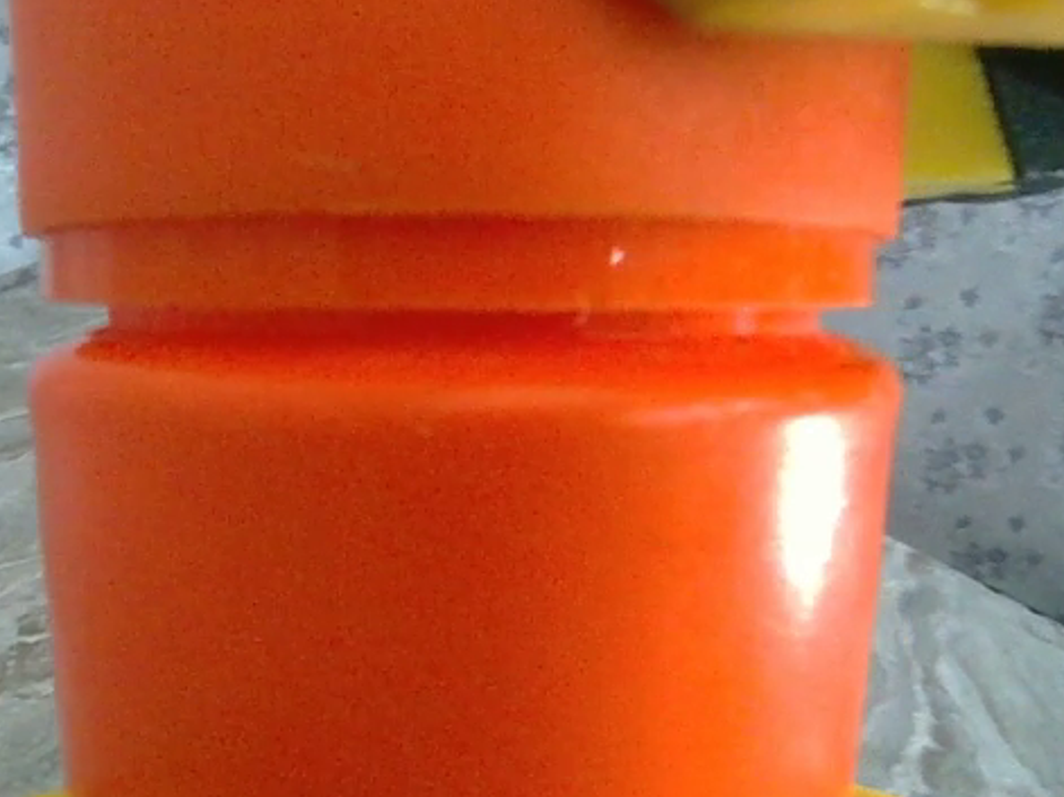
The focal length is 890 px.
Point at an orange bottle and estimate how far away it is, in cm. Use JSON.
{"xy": [466, 457], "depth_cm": 4.3}
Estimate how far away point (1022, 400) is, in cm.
59.5
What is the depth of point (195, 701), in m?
0.048
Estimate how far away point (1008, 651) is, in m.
0.545
